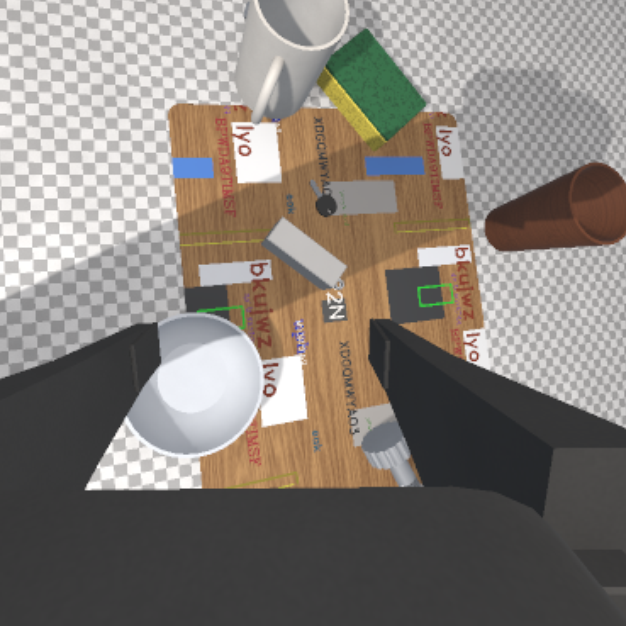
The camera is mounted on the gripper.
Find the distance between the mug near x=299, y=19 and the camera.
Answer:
0.329 m
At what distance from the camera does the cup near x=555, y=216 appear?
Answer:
0.368 m
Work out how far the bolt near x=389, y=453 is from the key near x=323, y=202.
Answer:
0.251 m
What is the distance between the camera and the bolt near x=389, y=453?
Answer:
0.364 m
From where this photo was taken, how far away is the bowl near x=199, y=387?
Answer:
0.346 m
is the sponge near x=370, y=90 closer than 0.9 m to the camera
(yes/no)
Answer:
yes
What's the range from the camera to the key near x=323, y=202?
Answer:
0.388 m
